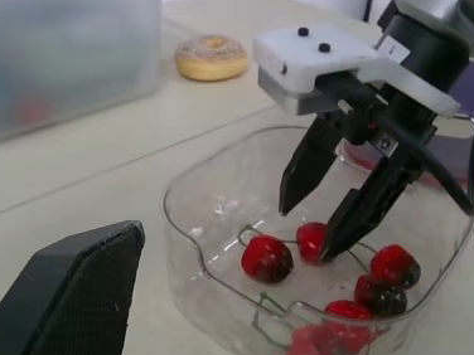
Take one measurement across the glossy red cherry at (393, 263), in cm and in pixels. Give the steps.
Real size ≈ 3.1 cm
Opposite edges: (372, 259), (420, 270)
Apparent size = √((420 − 372)² + (270 − 259)²) = 49 px
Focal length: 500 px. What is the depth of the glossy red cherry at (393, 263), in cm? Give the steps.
Depth = focal length × real size / apparent size = 500 × 3.1 / 49 = 31.6 cm
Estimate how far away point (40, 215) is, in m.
0.361
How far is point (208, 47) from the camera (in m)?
0.582
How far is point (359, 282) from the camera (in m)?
0.305
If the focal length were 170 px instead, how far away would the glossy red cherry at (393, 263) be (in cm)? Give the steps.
Depth = focal length × real size / apparent size = 170 × 3.1 / 49 = 10.8 cm
